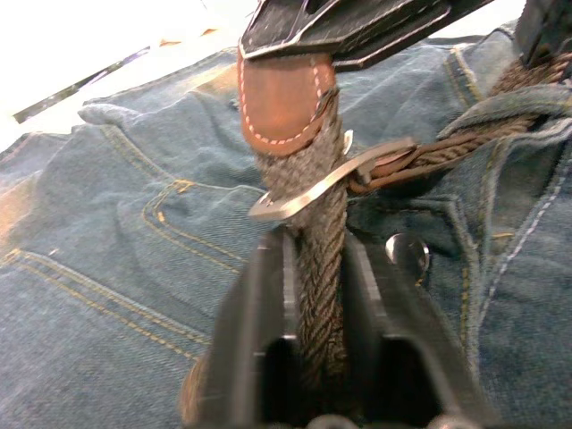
### Between the braided belt seen at <322, 259> and the buckle seen at <313, 189>, how far is it (centimeters)? Answer in JSON.
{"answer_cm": 1.5}

### what depth is the buckle seen at <313, 189> at
Report lengths in centimeters. Answer in JSON.
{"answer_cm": 7.8}

### From the camera, how far is the point at <560, 147> (centimeters)? Answer in JSON.
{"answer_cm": 12.1}

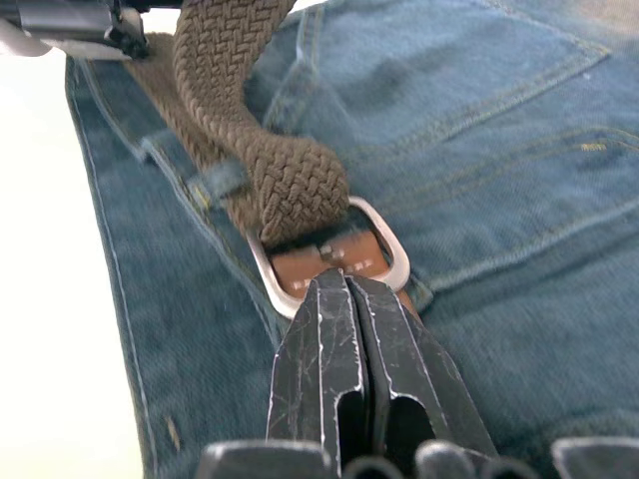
### Between the point at <461, 329> and the silver buckle seen at <396, 249>, how far is it (centimeters)? Answer in JSON.
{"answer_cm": 2.9}

### what depth is the silver buckle seen at <396, 249> at
Report lengths in centimeters. Answer in JSON.
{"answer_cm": 12.1}

### From the camera, how far is the braided strap seen at <270, 150> (centimeters)? Answer in JSON.
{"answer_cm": 12.3}

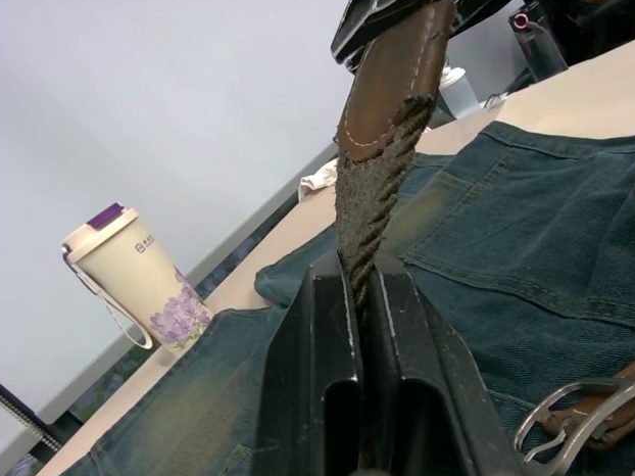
### Between the point at <545, 240> and the silver buckle seen at <564, 417>, how far is it (centimeters)? Answer in JSON.
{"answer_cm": 13.6}

### what depth is the silver buckle seen at <564, 417> at
Report lengths in centimeters. Answer in JSON.
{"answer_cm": 14.6}

### From the camera, how far is the point at <545, 240> (centimeters)? Answer in JSON.
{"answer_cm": 25.2}

